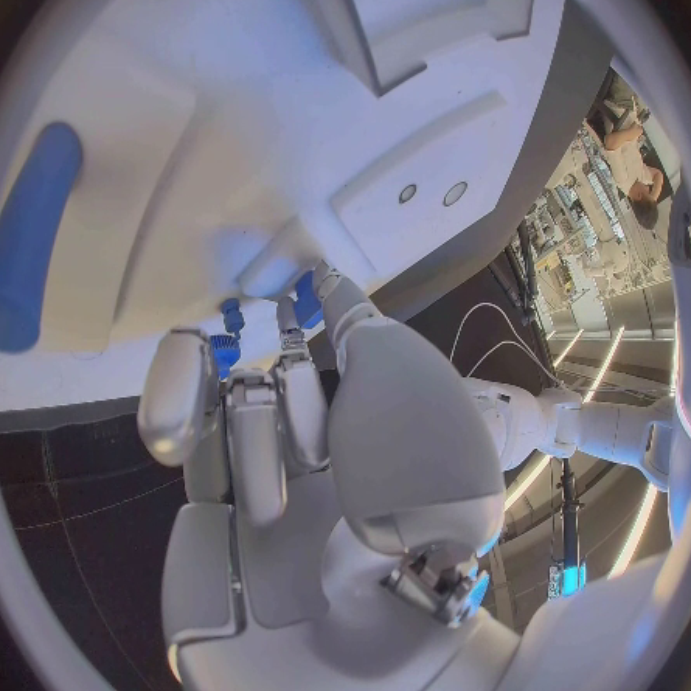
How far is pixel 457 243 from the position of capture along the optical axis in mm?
249

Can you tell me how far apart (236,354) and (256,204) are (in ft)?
0.412

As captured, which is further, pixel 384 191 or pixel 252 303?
pixel 252 303

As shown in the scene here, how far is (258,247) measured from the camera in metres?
0.104

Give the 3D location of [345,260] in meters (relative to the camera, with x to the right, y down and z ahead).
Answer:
(0.000, -0.053, 0.158)

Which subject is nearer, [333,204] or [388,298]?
[333,204]

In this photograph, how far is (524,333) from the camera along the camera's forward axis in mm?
565

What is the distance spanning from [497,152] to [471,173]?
1.11 inches

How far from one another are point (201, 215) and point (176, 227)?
0.038ft

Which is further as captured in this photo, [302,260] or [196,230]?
[302,260]

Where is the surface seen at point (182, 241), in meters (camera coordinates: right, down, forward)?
(-0.072, -0.037, 0.071)

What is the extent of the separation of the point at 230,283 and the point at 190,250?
0.122ft

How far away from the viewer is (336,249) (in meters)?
0.140

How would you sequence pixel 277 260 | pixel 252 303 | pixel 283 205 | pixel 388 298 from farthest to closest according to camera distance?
pixel 388 298 > pixel 252 303 > pixel 277 260 > pixel 283 205

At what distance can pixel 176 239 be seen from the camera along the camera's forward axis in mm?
69

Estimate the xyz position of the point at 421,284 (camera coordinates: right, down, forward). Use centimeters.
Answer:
(13.3, -8.5, 34.6)

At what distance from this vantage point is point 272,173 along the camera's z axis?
72mm

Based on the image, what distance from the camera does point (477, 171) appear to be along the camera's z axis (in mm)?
115

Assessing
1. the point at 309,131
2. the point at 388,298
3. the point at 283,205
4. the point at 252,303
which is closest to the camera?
the point at 309,131

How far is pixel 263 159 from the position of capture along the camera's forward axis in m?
0.064

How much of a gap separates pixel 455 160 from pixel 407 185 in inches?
1.42

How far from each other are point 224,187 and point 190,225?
21 mm

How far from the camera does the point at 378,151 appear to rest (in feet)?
0.278
